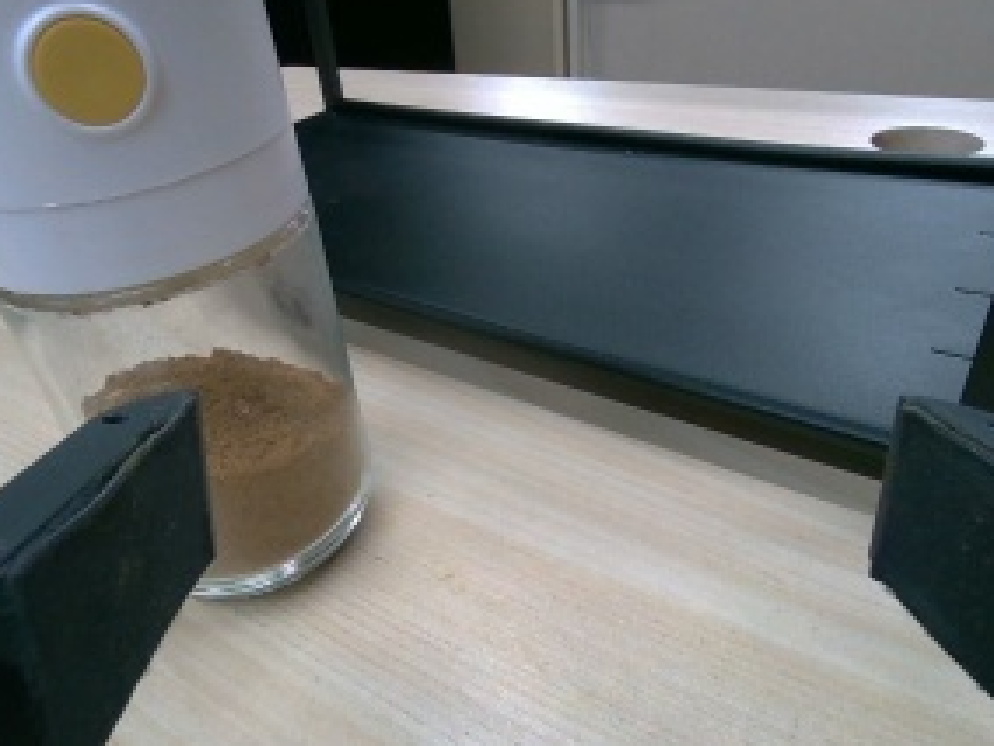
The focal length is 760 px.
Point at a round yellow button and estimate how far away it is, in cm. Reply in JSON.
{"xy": [85, 64], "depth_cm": 11.1}
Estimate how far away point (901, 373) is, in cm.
19.3
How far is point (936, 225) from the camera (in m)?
0.244
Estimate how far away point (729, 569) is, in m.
0.169
